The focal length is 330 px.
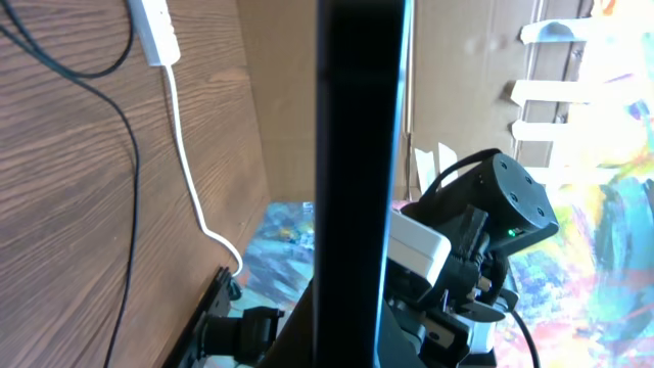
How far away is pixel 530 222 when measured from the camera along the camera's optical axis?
0.677ft

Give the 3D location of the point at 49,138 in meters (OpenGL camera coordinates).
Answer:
(-0.283, 0.047, -0.334)

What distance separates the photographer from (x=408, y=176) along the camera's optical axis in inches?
39.71

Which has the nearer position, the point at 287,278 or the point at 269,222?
the point at 269,222

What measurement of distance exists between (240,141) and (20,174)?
21.52 inches

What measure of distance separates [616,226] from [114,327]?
1328mm

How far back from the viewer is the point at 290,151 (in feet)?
3.32

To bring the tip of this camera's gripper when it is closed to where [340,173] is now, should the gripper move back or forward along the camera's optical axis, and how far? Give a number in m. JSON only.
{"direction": "back", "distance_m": 0.046}

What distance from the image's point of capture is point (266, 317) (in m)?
0.54

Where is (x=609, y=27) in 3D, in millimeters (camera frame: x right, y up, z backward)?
(681, 381, -795)

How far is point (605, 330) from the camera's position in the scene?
1.20 m

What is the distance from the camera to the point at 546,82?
0.86 metres

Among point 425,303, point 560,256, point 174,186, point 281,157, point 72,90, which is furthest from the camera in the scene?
point 560,256

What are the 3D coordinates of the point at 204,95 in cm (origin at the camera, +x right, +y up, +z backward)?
(-24.4, 17.7, -65.8)

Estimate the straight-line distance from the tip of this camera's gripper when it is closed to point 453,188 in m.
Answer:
0.17

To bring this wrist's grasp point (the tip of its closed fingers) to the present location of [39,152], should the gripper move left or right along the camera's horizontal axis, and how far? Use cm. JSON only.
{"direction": "left", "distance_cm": 28.3}

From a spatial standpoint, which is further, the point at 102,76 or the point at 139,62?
the point at 139,62

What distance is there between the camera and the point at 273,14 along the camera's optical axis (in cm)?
84.6

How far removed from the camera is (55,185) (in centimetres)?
33.9

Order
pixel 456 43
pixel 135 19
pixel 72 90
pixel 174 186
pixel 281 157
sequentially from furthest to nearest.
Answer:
pixel 281 157 → pixel 456 43 → pixel 174 186 → pixel 135 19 → pixel 72 90

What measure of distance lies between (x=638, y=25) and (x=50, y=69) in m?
1.15

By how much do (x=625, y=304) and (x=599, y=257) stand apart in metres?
0.24

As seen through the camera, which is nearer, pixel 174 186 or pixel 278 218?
pixel 174 186

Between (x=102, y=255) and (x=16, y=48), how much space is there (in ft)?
0.76

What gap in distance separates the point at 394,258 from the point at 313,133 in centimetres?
84.7

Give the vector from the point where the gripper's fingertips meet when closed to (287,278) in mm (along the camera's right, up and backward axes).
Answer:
(-149, -317, -1146)

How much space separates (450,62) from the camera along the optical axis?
2.820 ft
